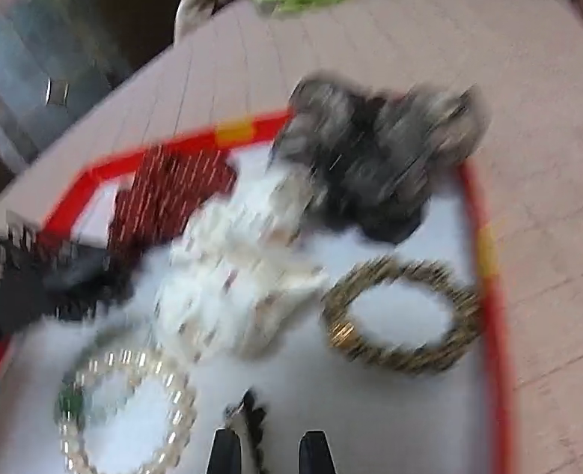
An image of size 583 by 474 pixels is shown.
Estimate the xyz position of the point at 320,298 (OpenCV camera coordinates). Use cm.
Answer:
(1.3, 2.6, 19.8)

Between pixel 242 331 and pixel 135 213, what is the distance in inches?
4.52

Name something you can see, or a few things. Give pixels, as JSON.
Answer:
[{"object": "pearl bracelet", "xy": [124, 415]}, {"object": "gold bracelet", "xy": [401, 318]}]

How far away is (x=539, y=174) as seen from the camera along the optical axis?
9.16 inches

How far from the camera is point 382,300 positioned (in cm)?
18.8

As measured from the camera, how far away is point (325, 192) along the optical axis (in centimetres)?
20.5

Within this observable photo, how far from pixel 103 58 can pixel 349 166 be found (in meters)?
0.902

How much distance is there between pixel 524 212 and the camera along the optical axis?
0.709 feet

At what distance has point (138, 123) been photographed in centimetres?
45.3

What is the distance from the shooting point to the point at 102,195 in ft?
1.117

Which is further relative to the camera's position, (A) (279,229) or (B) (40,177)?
(B) (40,177)

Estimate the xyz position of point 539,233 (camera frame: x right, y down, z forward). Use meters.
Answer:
(0.122, -0.007, 0.203)

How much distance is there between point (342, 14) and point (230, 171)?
32.4 cm

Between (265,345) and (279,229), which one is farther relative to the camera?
(265,345)

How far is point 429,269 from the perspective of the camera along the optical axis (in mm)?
190

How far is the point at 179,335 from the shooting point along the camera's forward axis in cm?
18.2

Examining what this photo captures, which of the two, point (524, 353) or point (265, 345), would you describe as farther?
point (265, 345)
